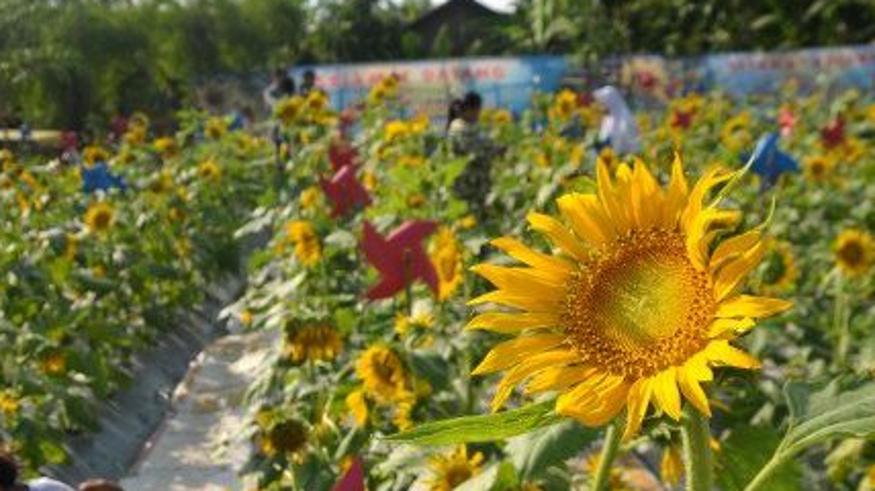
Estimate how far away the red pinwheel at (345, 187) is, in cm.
360.0
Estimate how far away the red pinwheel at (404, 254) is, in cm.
210.7
